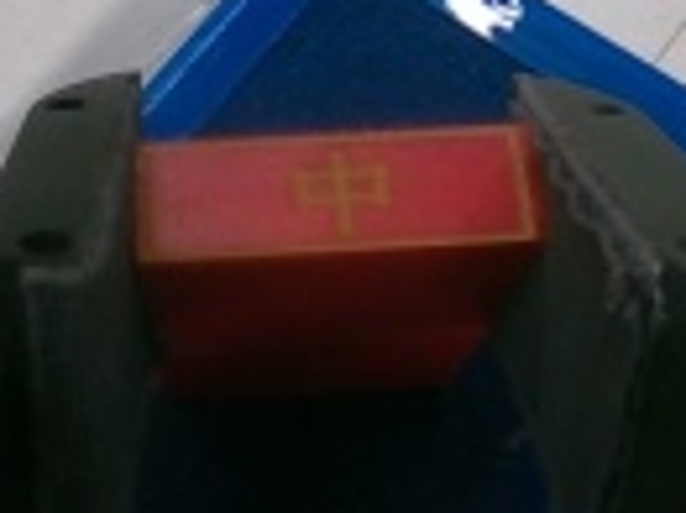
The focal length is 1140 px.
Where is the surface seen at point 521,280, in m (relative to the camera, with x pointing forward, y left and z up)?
(0.106, -0.016, -0.002)

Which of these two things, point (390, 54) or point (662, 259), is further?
point (390, 54)

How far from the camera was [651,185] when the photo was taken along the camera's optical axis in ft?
0.30

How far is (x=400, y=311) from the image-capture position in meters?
0.11

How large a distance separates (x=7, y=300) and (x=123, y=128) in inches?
1.00

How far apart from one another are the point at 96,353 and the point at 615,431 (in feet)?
0.13

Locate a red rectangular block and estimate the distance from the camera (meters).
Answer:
[337, 253], 0.098 meters

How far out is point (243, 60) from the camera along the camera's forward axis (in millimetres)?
142

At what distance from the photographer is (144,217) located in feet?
0.32

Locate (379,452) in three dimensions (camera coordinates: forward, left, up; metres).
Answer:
(0.126, -0.004, -0.022)

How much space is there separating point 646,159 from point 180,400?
58 mm

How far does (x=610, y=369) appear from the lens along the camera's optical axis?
8.8cm

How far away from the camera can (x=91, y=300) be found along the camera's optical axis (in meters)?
0.08

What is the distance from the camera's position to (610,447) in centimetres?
8.8

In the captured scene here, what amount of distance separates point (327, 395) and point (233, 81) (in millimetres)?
41

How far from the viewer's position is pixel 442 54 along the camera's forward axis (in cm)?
14.5
